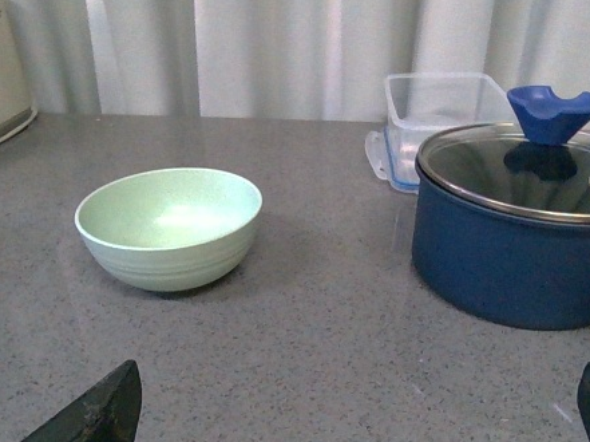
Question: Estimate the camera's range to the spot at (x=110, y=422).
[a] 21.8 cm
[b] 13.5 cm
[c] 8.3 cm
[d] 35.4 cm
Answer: c

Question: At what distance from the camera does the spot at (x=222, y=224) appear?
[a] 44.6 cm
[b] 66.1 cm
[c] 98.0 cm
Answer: a

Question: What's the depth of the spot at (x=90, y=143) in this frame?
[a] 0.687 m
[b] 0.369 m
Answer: a

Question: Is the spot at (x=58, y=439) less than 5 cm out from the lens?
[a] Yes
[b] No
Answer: b

